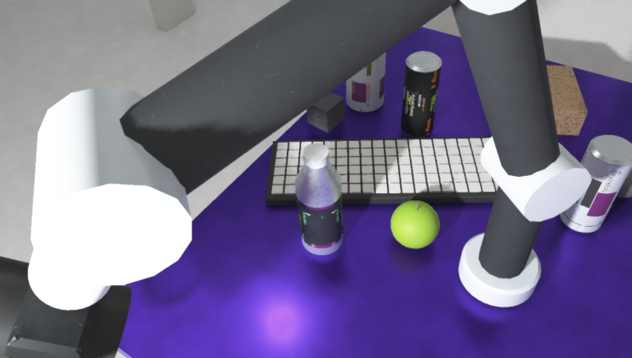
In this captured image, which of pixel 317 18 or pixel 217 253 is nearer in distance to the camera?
pixel 317 18

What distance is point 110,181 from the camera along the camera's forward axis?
8.69 inches

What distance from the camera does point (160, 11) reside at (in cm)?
234.3

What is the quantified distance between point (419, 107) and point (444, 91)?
15.7 cm

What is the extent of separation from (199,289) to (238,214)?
131 millimetres

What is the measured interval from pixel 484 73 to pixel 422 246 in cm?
32.5

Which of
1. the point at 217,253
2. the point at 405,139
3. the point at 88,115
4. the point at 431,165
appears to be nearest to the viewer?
the point at 88,115

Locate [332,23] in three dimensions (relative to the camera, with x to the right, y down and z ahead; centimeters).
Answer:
(0.8, -8.1, 26.7)

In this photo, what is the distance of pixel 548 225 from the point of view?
70.1 cm

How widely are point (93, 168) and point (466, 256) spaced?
505mm

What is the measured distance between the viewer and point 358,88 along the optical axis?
85.4 cm

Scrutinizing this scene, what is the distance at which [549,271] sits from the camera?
2.134 ft

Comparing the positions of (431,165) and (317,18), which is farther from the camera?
(431,165)

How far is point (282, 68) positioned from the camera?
0.859ft

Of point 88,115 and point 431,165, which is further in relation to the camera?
point 431,165

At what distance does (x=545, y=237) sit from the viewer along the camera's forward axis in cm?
68.8

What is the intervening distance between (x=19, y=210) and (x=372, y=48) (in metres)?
1.720

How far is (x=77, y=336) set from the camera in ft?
1.111

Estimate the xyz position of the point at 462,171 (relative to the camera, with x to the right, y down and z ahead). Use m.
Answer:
(0.217, -0.012, 0.758)

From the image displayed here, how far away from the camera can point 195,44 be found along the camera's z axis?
2329mm

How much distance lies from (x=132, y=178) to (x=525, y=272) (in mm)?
519

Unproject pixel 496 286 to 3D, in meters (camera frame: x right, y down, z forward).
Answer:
(0.212, 0.125, 0.601)

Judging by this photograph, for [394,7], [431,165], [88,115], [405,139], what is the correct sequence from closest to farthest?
1. [88,115]
2. [394,7]
3. [431,165]
4. [405,139]
